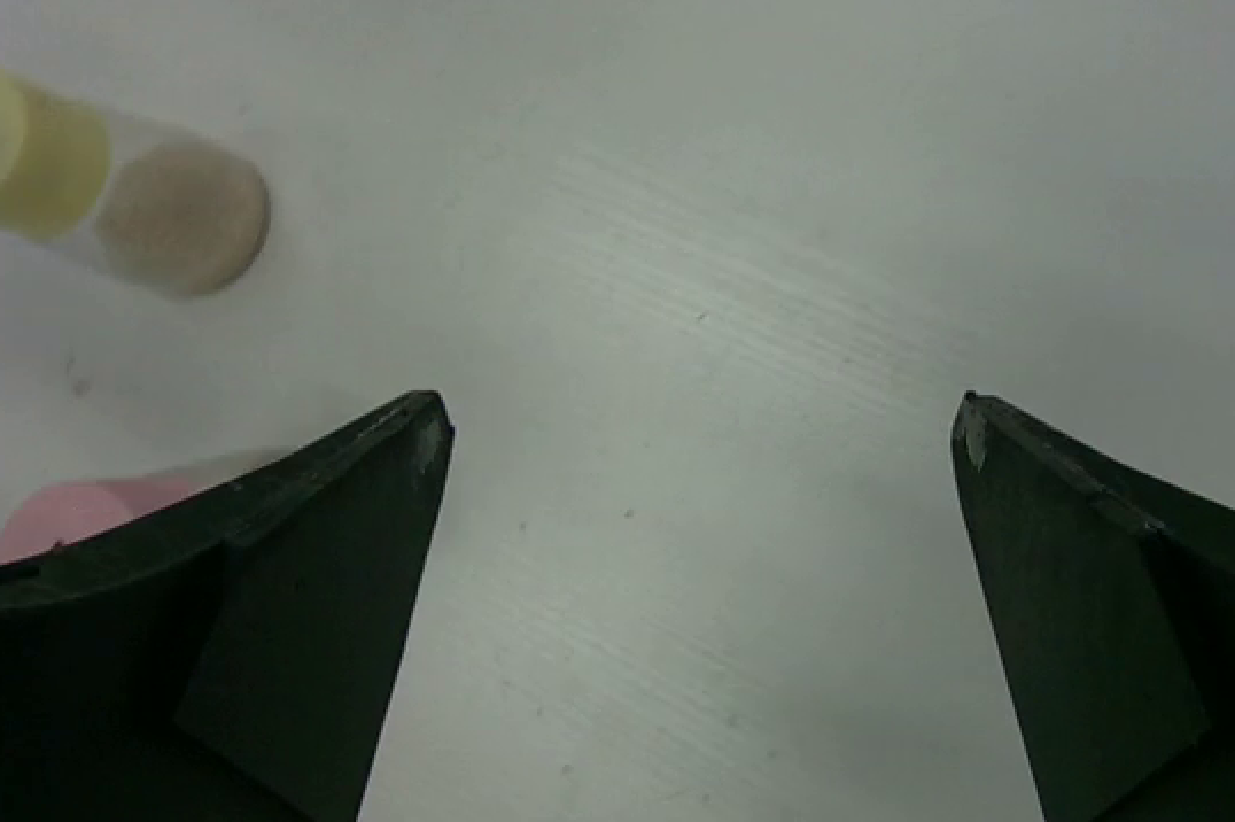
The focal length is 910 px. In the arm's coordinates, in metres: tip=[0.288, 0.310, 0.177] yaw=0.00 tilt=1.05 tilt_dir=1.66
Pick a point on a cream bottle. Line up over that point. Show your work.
Cream bottle: at (83, 175)
Spot straight below the gripper: (776, 437)
Error right in the picture ~ -0.207 m
Error up in the picture ~ 0.079 m
Picture right, in the arm's axes = (cos(yaw), sin(yaw)) = (cos(0.00), sin(0.00)) = (1.000, 0.000)
Picture up, in the arm's axes = (-sin(yaw), cos(yaw)) = (0.000, 1.000)
Move = error right * picture right + error up * picture up = -0.207 * (1.000, 0.000) + 0.079 * (0.000, 1.000) = (-0.207, 0.079) m
Target = tip + move = (0.288, 0.310) + (-0.207, 0.079) = (0.081, 0.389) m
Distance to move = sqrt((-0.207)**2 + 0.079**2) = 0.222 m
Lined up to begin with (within 0.02 m)? 0.222 >= 0.02, so no
